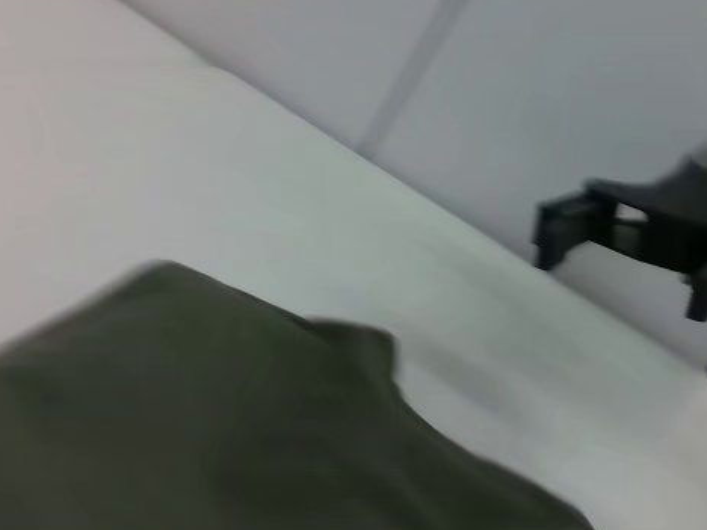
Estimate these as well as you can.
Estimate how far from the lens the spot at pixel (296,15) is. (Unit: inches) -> 33.8
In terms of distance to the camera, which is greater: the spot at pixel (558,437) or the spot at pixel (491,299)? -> spot at pixel (491,299)
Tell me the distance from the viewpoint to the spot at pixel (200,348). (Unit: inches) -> 14.9
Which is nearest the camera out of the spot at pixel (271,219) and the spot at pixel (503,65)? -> spot at pixel (271,219)
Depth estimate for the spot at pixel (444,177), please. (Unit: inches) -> 33.3
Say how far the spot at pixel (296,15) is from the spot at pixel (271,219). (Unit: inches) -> 12.0
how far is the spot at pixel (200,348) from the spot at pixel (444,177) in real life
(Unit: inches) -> 19.9
